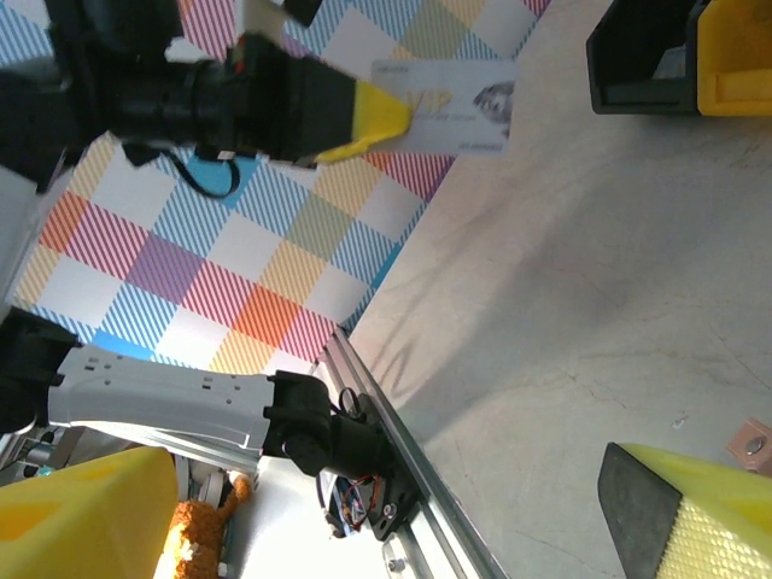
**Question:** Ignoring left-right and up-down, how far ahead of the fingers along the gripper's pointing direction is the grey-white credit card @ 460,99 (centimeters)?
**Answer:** 23.0 cm

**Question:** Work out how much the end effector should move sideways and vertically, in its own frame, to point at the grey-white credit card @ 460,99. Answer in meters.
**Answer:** right: 0.044 m / up: 0.051 m

